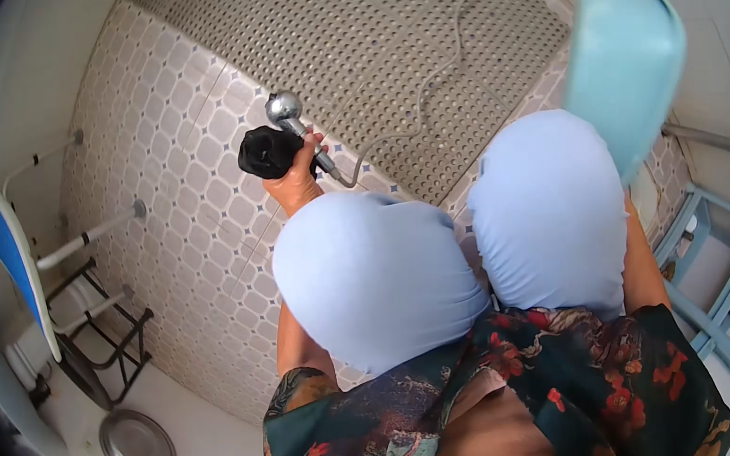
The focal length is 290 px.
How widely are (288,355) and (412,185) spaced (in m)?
0.430

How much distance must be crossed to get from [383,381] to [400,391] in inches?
0.67

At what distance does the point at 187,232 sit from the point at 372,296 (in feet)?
2.340

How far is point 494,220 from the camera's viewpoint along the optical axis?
20.6 centimetres

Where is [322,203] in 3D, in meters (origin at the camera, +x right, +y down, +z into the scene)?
(-0.029, -0.017, 0.200)

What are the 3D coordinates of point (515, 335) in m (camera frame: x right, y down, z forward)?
(0.139, 0.103, 0.233)

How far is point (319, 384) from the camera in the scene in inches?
11.79

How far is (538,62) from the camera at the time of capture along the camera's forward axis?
0.481 m

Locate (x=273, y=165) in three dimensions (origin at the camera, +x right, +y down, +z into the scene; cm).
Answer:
(-10.8, -7.2, 32.3)

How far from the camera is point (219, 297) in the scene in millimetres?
754

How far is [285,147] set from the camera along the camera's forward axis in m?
0.322

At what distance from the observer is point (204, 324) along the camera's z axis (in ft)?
2.611

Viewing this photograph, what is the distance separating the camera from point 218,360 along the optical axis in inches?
33.52

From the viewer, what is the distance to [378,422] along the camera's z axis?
185 mm

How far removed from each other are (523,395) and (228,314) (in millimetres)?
820

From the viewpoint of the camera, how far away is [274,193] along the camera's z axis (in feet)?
1.214
